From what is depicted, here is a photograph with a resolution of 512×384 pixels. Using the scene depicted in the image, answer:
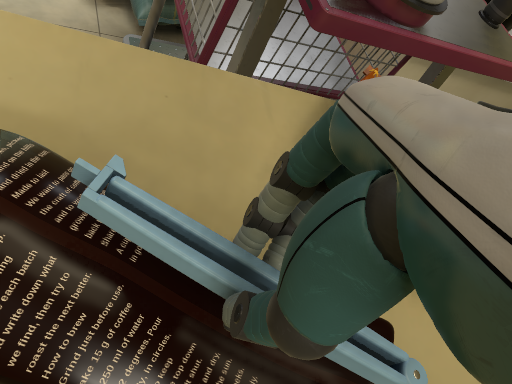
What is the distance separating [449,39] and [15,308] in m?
0.69

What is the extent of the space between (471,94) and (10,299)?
83.10 inches

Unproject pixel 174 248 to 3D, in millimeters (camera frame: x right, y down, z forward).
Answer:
(-33, 23, 169)

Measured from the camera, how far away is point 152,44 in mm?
1406

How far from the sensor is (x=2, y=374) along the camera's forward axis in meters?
0.18

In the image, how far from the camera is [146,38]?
1.28 m

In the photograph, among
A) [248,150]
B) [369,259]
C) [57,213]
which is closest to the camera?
[369,259]

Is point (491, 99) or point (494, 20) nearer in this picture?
point (494, 20)

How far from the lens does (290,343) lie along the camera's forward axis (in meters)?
0.11

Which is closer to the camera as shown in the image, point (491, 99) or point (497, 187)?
point (497, 187)

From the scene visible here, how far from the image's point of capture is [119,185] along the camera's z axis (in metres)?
0.17

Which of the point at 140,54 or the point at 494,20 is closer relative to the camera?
the point at 140,54

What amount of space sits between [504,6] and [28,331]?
2.942 ft

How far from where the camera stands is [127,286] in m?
0.20

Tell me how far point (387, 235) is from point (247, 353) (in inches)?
5.99

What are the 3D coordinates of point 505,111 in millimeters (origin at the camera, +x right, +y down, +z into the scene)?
(53, -17, 90)

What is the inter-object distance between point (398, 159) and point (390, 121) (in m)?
0.01

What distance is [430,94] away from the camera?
0.335 ft

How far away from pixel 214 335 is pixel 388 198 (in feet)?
0.49

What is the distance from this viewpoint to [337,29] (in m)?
0.55

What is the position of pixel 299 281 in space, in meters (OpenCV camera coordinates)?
(0.011, 0.022, 0.102)

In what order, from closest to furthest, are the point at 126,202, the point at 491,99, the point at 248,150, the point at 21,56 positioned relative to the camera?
the point at 126,202, the point at 21,56, the point at 248,150, the point at 491,99

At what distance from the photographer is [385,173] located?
0.321ft
